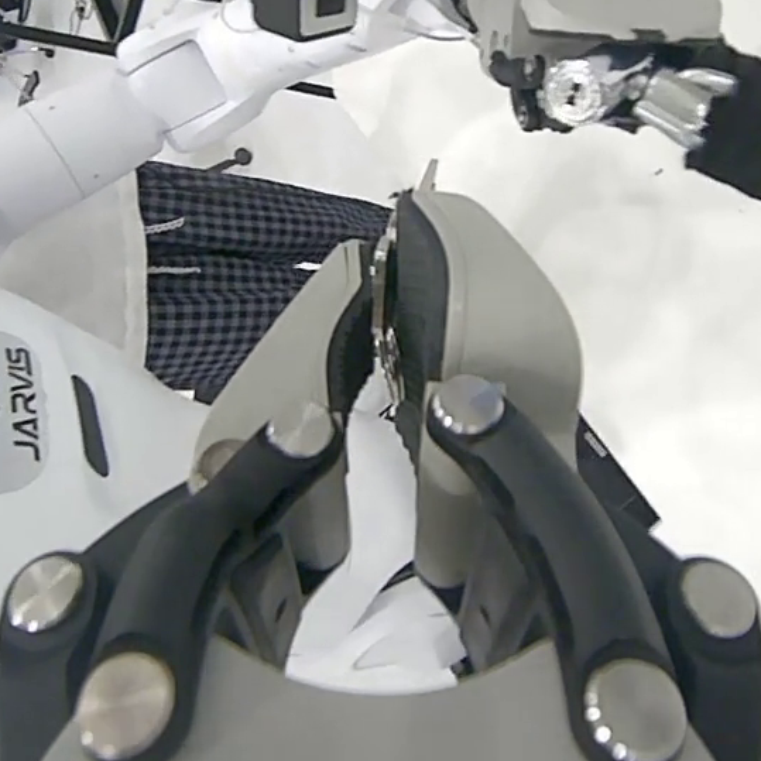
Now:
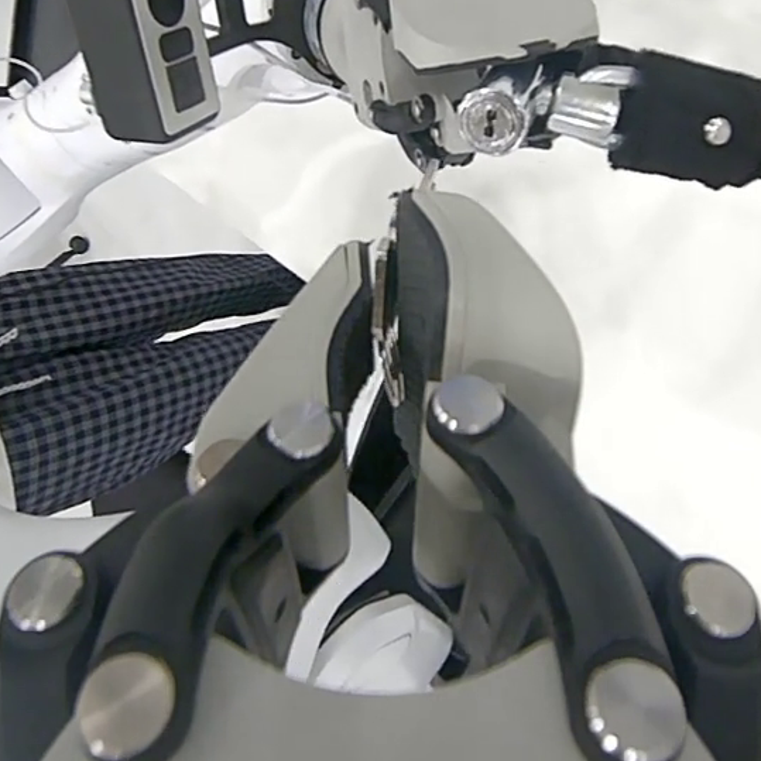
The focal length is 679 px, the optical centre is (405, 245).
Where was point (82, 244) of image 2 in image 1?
[246, 157]
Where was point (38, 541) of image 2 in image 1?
[181, 414]
